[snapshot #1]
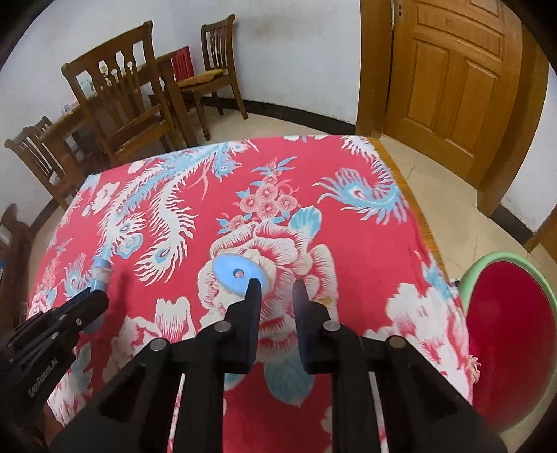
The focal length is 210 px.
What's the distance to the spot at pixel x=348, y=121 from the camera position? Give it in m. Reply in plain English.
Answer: Close to 1.140 m.
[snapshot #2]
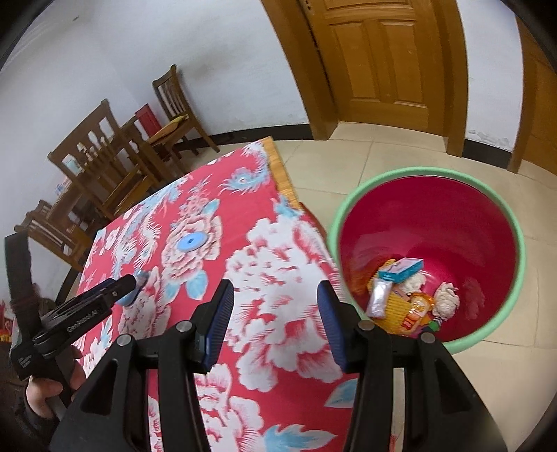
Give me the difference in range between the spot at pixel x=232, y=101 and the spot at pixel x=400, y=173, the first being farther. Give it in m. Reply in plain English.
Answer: By about 1.116 m.
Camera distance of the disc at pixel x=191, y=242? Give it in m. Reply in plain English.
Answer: Its depth is about 0.274 m.
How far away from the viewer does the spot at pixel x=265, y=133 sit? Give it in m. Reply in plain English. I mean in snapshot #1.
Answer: Close to 1.382 m.
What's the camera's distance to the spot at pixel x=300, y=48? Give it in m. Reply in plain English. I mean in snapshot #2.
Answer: I'd estimate 0.875 m.
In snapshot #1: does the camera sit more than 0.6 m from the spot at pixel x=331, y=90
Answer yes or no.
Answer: yes
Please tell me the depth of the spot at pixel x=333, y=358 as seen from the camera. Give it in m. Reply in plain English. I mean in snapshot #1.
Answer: I'd say 0.063 m.
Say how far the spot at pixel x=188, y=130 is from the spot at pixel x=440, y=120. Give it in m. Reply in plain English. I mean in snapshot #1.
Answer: ~1.538 m
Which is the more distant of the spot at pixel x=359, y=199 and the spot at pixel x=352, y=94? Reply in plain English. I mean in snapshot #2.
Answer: I think the spot at pixel x=352, y=94.
